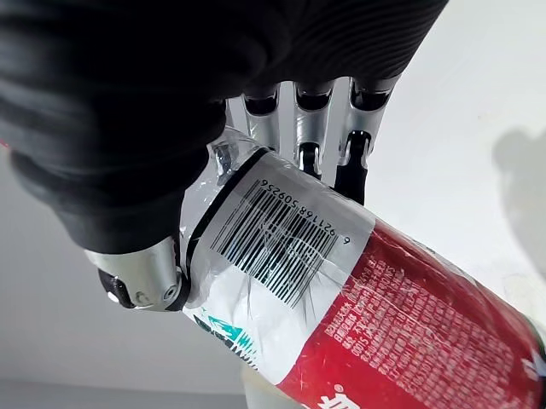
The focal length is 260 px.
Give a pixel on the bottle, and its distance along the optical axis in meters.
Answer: <341, 290>, 0.079 meters
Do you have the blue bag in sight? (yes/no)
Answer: No
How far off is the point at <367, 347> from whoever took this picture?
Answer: 0.075 meters
